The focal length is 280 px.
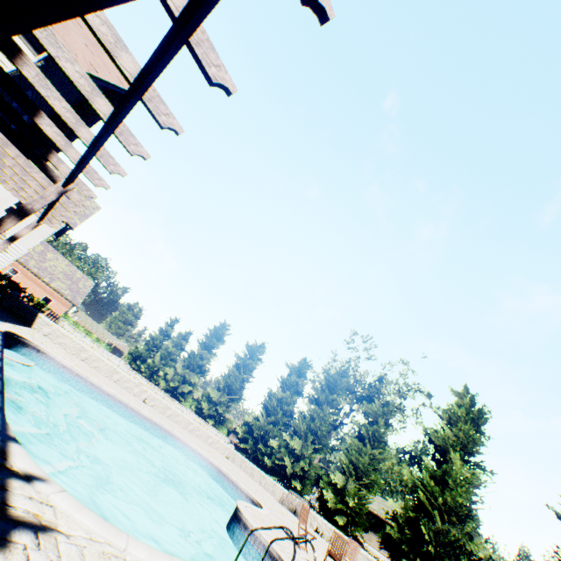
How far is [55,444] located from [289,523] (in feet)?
35.5

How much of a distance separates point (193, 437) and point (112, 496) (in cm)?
1003

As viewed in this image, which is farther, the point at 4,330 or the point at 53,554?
the point at 4,330

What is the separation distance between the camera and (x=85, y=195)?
465cm

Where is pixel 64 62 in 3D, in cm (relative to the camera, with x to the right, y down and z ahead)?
(-195, -196, 253)

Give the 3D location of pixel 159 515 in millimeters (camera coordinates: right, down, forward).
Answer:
(-5201, 10082, 12016)

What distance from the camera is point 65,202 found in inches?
226

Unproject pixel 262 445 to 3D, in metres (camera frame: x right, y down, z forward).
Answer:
(-1.69, 15.58, 26.45)

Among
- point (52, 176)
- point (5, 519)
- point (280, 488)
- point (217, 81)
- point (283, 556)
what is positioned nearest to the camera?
point (217, 81)

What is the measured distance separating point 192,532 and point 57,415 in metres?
7.99

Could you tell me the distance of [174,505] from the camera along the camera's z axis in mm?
14430

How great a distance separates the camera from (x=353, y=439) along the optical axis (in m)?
22.0

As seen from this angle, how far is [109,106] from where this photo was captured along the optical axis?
2.78 meters

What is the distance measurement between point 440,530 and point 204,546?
45.1 feet

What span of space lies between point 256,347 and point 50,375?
23540 mm

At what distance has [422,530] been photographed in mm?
17062

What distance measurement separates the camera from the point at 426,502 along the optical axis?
18.4 meters

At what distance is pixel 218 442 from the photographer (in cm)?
2419

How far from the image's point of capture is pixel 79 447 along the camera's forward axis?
12.2 meters

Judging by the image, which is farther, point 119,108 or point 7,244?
point 7,244

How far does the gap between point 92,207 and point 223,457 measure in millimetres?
26138

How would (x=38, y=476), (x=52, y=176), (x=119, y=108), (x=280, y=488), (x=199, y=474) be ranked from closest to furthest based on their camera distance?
(x=119, y=108)
(x=38, y=476)
(x=52, y=176)
(x=199, y=474)
(x=280, y=488)

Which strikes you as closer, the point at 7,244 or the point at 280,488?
the point at 7,244
